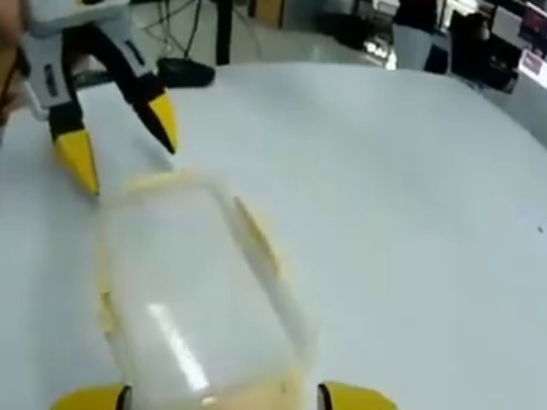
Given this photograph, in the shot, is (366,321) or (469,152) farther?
(469,152)

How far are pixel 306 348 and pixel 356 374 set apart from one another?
0.04 metres

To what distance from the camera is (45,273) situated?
17.7cm

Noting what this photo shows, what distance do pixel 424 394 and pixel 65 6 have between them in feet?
1.14

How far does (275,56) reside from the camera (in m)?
3.25

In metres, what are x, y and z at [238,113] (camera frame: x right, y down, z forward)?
(-0.040, -0.113, 0.382)

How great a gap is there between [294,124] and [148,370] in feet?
1.04

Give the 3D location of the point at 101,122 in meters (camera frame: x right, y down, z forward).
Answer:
(-0.198, -0.103, 0.331)

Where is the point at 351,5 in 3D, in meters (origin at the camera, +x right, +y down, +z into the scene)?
(1.302, -3.032, 4.093)

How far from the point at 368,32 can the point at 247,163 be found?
485.6 cm

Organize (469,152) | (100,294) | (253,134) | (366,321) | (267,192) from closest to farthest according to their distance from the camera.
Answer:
1. (100,294)
2. (366,321)
3. (267,192)
4. (253,134)
5. (469,152)

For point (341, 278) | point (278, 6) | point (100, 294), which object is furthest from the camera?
point (278, 6)

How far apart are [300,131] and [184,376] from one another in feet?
0.97

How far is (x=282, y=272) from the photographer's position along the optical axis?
0.22 meters

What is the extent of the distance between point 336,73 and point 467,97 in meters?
0.48

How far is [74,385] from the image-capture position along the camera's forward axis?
0.425 feet

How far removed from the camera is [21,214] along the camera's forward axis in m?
0.21

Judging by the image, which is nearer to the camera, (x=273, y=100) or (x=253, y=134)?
(x=253, y=134)

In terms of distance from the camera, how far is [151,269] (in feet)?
0.65

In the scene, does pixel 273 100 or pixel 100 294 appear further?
pixel 273 100

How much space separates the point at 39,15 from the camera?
146 millimetres

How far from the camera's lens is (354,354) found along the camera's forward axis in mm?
179

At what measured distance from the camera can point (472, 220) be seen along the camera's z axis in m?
0.31
